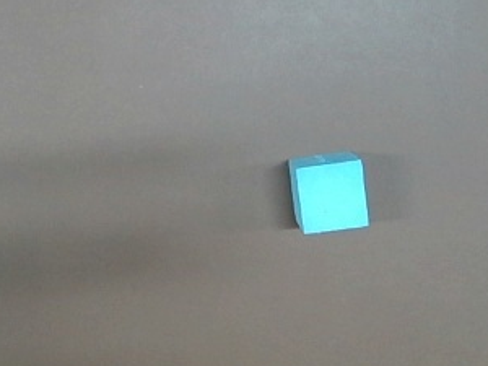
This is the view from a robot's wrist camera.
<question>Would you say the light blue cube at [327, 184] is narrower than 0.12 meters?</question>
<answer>yes</answer>
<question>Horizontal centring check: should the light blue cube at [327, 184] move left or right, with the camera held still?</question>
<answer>left</answer>
